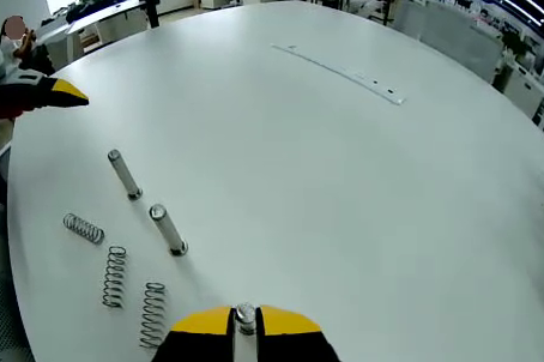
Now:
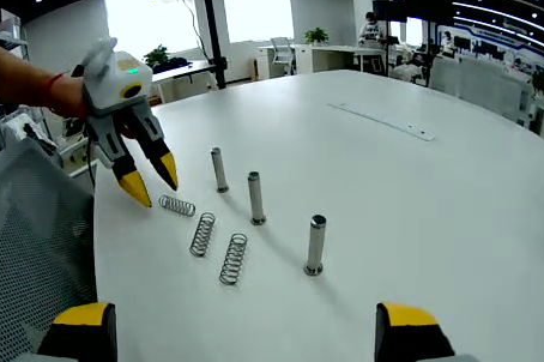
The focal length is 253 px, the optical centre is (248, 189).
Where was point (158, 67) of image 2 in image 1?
[91, 7]
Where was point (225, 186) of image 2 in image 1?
[137, 191]
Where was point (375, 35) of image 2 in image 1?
out of view
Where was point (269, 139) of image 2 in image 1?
[195, 103]
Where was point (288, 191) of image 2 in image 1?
[215, 193]
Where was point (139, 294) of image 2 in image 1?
[68, 354]
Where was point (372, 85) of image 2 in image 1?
[327, 21]
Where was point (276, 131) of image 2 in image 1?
[205, 89]
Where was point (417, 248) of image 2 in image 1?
[378, 282]
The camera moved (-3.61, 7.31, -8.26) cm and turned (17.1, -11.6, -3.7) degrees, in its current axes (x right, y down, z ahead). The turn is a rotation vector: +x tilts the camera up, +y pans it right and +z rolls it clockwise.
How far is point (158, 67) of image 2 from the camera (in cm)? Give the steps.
Same point in image 1: (91, 7)
Lens distortion: too large to triangulate
Depth by eye ≈ 215.7 cm
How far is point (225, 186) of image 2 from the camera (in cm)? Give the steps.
Same point in image 1: (137, 191)
Lens distortion: too large to triangulate
Depth by eye ≈ 32.8 cm
